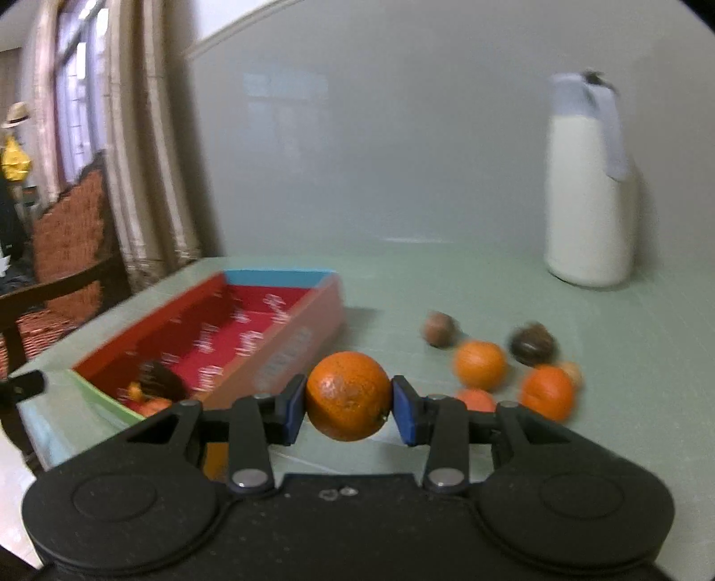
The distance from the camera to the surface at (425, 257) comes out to 20 inches.
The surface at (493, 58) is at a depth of 14 inches.
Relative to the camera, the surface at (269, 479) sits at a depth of 2 inches.
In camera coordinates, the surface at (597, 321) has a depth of 11 inches.
